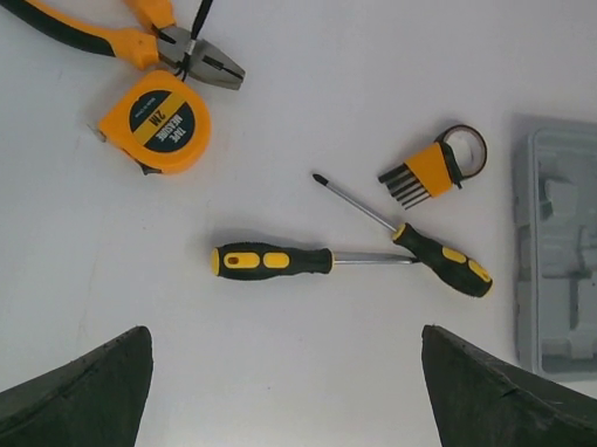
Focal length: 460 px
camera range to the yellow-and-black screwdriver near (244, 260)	29 centimeters
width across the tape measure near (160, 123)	6 centimeters
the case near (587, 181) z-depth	38 centimeters
